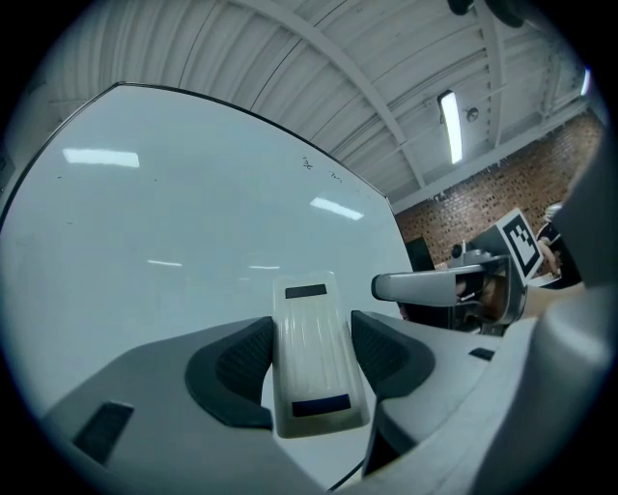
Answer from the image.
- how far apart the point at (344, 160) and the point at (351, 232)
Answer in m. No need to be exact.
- 1.87 m
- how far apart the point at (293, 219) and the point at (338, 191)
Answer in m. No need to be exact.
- 0.22 m
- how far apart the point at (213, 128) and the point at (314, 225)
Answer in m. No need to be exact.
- 0.28 m
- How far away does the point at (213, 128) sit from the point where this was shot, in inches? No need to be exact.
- 8 in
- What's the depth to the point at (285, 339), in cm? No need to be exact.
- 8 cm
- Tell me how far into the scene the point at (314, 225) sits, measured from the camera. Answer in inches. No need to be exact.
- 11 in
